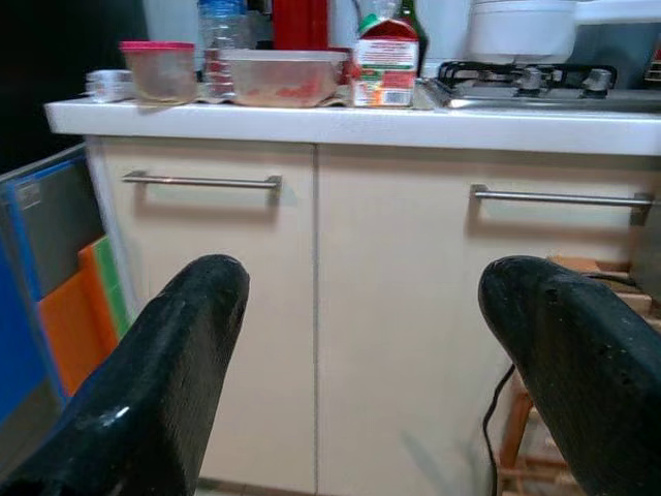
Prompt: What depth would a depth sensor at the camera report for the counter at [412, 122]? I need it in millimetres. No need to be exact.
Response: 476 mm

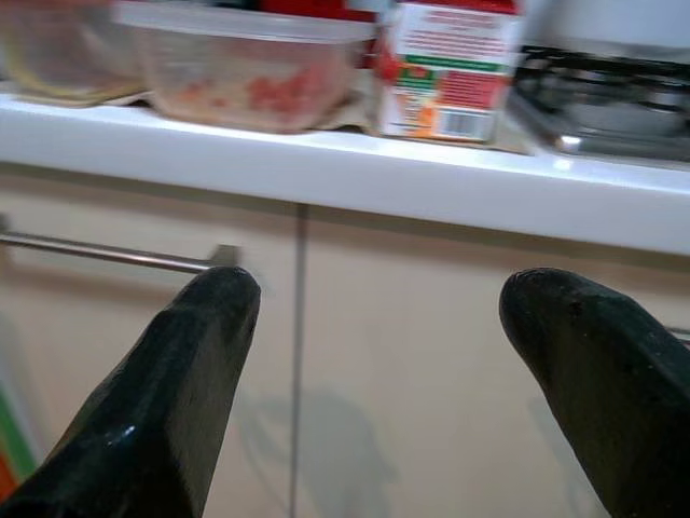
Prompt: What depth would a depth sensor at the camera report for the tub at [254, 65]? I need it in millimetres. No need to be exact.
Response: 227 mm

